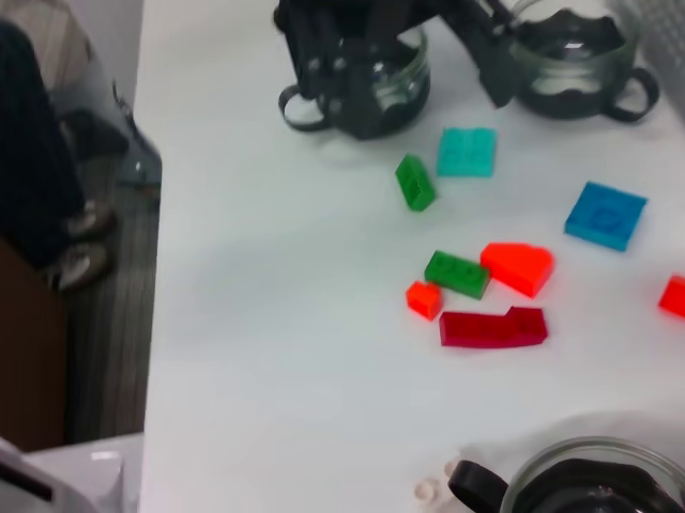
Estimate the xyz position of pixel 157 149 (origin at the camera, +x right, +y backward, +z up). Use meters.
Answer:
(-0.133, -0.453, 0.077)

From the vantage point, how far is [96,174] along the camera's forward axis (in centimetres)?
159.3

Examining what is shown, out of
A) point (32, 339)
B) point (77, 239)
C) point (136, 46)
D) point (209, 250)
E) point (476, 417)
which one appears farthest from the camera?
point (77, 239)

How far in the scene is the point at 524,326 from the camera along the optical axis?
31.6cm

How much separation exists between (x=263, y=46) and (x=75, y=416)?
96.0 centimetres

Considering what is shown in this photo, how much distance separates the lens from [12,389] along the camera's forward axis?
3.412 ft

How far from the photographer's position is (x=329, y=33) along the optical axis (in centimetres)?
30.7

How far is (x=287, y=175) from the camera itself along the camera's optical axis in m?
0.415

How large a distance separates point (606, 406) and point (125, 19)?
77.6cm

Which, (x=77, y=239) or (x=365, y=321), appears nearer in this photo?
(x=365, y=321)

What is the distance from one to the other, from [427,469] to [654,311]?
135 millimetres

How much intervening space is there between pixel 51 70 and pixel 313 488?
1.953 m

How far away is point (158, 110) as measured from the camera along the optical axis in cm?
47.6

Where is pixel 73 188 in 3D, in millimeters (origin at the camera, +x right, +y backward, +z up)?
(-605, -1433, 156)

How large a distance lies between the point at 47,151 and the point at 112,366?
18.03 inches

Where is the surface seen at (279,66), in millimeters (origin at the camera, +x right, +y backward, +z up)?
(-51, -478, 142)

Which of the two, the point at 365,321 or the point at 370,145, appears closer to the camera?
the point at 365,321

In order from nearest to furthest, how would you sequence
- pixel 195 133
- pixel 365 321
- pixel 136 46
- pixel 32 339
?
pixel 365 321, pixel 195 133, pixel 136 46, pixel 32 339

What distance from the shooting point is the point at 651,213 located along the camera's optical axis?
0.350 m

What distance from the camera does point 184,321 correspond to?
365 millimetres

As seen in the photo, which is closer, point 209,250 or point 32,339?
point 209,250

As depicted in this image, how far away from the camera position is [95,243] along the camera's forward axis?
4.731 ft

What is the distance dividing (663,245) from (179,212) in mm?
282
